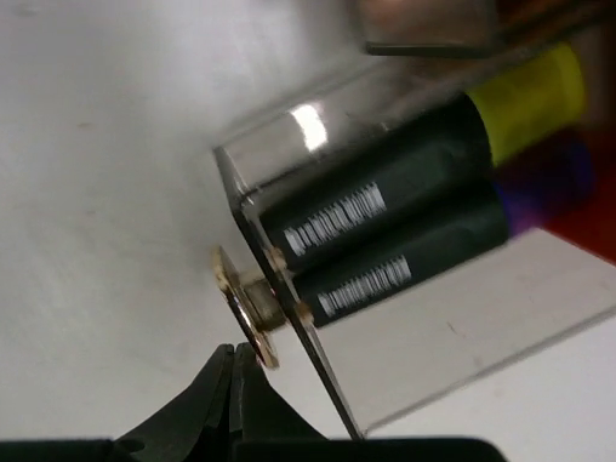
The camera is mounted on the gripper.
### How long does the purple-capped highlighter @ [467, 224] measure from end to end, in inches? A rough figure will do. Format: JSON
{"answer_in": 4}

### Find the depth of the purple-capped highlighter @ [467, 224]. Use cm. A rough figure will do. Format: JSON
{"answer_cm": 14}

